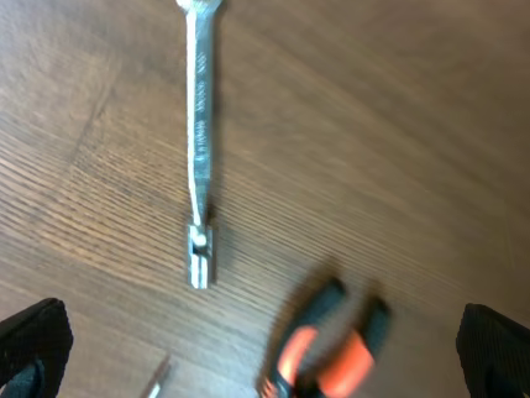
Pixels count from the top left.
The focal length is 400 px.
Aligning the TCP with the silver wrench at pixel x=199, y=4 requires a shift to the left.
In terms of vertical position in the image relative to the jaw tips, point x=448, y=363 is further down.
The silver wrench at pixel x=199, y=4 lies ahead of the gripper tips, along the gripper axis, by 5.1 in.
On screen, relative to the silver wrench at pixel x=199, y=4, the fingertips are lower.
